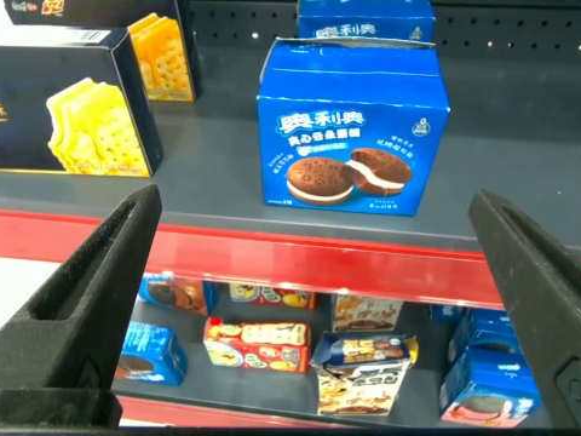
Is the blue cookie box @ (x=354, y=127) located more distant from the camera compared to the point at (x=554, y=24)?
No.

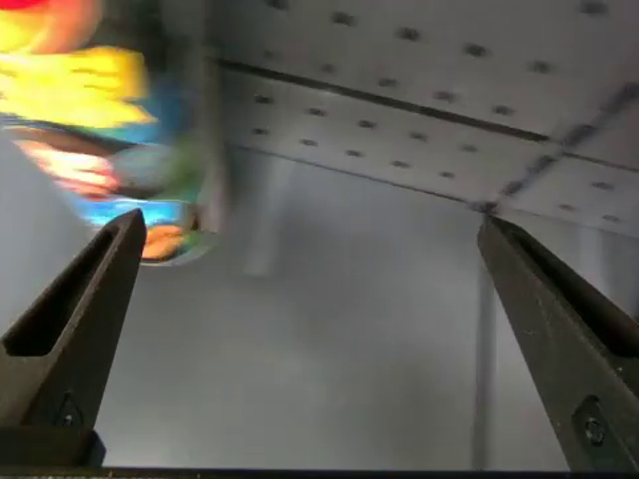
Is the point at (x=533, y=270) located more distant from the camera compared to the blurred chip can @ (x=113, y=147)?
No.

